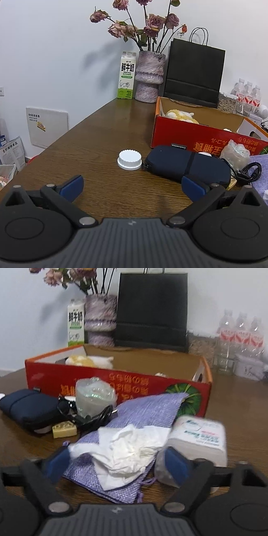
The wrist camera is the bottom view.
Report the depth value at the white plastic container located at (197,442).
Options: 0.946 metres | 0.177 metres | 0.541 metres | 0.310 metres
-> 0.177 metres
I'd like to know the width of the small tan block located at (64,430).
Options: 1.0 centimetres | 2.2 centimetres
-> 2.2 centimetres
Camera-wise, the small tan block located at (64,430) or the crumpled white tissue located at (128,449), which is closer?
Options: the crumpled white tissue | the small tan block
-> the crumpled white tissue
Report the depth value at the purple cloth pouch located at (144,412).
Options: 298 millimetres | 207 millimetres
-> 207 millimetres
